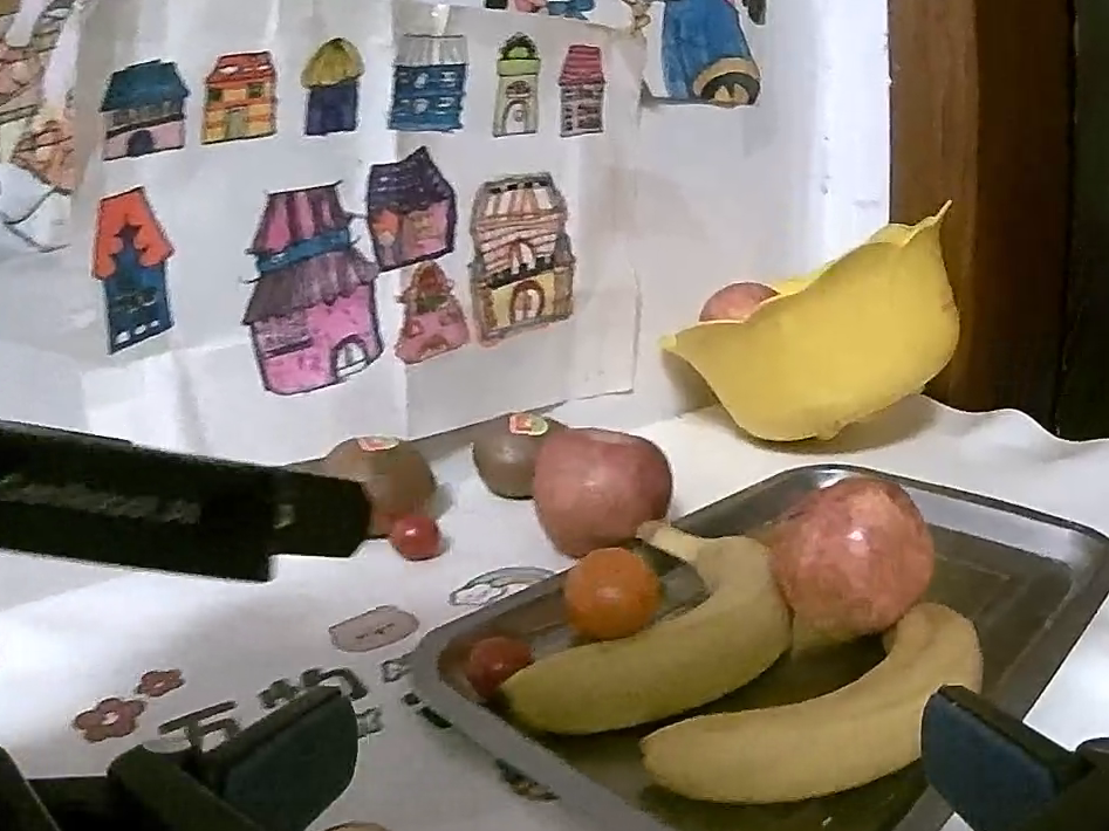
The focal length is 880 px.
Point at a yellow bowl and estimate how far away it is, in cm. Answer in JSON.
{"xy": [847, 340], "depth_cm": 49.8}
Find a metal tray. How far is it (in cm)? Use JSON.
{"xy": [1028, 577], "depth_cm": 39.7}
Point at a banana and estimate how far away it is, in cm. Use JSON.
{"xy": [820, 747], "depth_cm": 25.5}
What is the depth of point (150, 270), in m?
0.387
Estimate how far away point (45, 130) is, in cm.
32.8
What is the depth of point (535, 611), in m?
0.367
